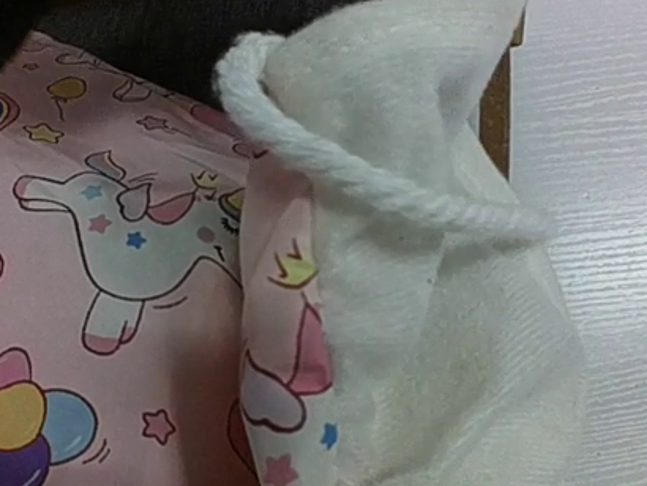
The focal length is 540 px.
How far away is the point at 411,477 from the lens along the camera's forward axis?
0.075 meters

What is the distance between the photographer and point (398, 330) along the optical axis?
7.6 centimetres

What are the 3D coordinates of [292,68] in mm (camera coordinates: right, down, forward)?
(-4, -24, 71)

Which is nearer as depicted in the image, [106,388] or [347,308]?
[347,308]

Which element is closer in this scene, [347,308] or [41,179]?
[347,308]

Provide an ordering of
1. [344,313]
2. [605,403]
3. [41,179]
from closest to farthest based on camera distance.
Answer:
[344,313], [41,179], [605,403]

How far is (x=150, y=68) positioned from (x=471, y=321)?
0.578 feet

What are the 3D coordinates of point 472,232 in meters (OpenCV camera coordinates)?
(0.022, -0.002, 0.079)

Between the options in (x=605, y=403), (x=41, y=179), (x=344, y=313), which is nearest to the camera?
(x=344, y=313)

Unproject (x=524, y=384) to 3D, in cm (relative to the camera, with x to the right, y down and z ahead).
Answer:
(3.5, 2.5, 8.8)

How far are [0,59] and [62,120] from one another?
1.85 inches

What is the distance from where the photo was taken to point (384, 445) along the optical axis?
0.076 m

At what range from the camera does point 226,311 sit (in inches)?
4.09

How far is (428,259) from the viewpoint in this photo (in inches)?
3.03

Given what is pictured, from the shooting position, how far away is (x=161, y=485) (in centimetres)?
8.7

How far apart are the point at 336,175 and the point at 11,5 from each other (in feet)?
0.248

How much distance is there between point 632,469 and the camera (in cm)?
20.0

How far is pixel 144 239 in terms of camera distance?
4.37 inches

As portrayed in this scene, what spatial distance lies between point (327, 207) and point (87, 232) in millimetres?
64

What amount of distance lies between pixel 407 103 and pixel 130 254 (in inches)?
2.63

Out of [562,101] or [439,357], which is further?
[562,101]

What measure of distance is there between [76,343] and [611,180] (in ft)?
0.754

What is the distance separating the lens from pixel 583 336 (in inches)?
8.58
